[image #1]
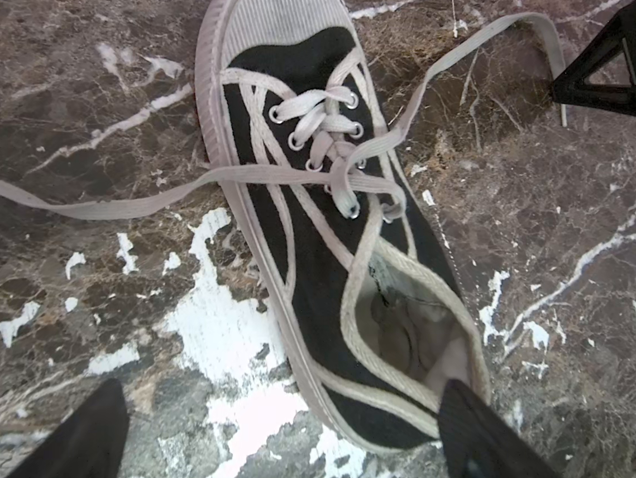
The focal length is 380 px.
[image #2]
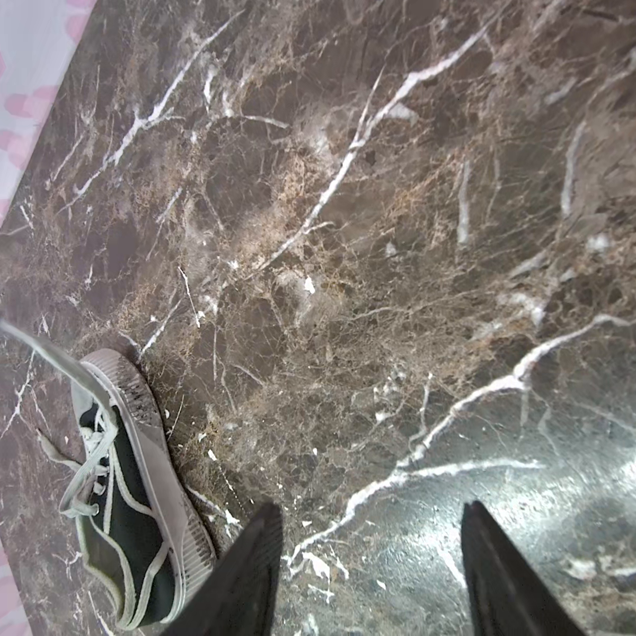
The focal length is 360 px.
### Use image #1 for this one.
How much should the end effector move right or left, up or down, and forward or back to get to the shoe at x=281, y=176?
0.3 centimetres right, 1.5 centimetres up and 9.2 centimetres forward

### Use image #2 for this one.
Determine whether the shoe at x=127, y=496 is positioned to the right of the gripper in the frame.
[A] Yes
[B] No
B

